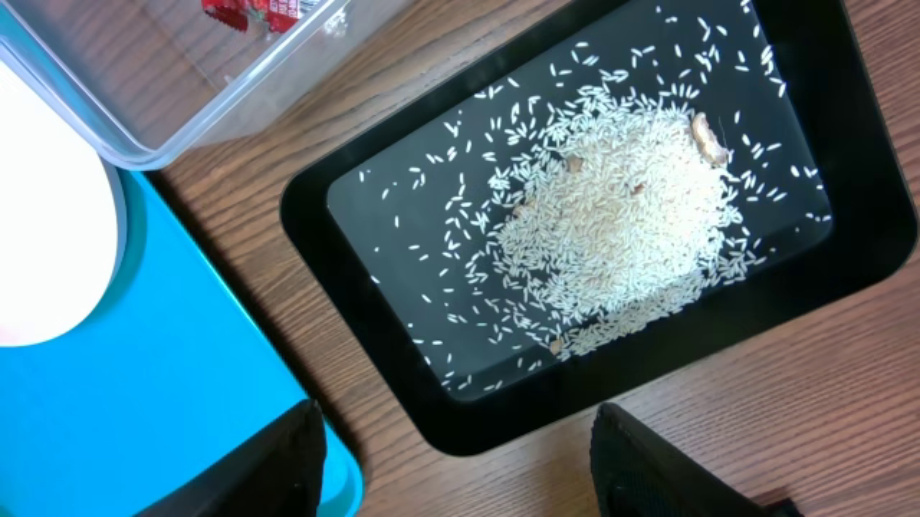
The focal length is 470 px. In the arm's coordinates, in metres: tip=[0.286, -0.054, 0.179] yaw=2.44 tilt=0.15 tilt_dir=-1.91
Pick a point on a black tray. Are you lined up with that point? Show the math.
Black tray: at (838, 259)
Going straight down, the gripper lands at: (474, 225)
Offset right in the image ~ 0.202 m
Offset up in the image ~ -0.014 m
Image right, in the arm's axes = (cos(yaw), sin(yaw)) = (cos(2.44), sin(2.44)) = (-0.764, 0.645)
Image up, in the arm's axes = (-sin(yaw), cos(yaw)) = (-0.645, -0.764)
Move = offset right * image right + offset up * image up = 0.202 * (-0.764, 0.645) + (-0.014) * (-0.645, -0.764) = (-0.145, 0.141) m
Target = tip + move = (0.286, -0.054) + (-0.145, 0.141) = (0.141, 0.087) m
Length of the move = sqrt((-0.145)**2 + 0.141**2) = 0.202 m
Lined up (within 0.02 m)? 0.202 >= 0.02, so no
